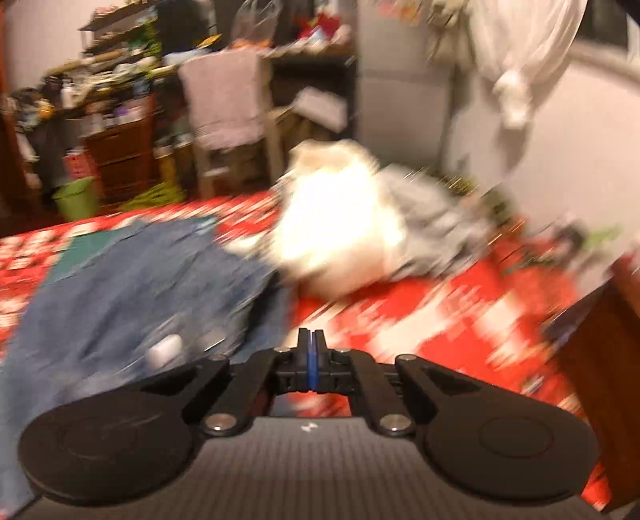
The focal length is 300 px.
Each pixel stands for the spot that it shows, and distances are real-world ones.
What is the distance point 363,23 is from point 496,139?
0.810m

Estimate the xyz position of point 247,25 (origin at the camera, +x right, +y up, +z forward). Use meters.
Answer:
(-0.320, 1.250, 1.153)

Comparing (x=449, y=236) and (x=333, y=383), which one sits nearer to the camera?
(x=333, y=383)

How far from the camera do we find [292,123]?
134.4cm

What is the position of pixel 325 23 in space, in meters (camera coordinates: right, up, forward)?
(0.083, 1.260, 1.168)

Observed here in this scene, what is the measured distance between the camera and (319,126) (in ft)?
4.680

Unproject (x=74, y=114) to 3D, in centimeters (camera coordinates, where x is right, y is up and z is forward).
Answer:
(-145.2, 92.8, 122.0)

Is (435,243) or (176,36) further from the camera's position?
(176,36)

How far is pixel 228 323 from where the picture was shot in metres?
0.230

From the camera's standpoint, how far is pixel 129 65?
1.157 m

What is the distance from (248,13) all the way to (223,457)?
68.07 inches

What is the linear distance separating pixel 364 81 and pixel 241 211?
3.780 feet

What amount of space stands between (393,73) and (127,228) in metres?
1.337

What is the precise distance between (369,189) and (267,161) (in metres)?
1.430

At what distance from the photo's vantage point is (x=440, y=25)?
2.959ft

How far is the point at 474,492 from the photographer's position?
33mm

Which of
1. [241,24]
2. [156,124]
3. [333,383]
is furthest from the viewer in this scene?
[156,124]

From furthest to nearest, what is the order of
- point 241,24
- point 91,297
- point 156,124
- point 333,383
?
point 156,124 → point 241,24 → point 91,297 → point 333,383

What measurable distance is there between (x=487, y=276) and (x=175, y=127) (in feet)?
5.165

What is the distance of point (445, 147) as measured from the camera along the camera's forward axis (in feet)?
4.877

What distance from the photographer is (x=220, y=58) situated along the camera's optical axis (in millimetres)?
814

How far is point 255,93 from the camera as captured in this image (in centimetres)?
91.4
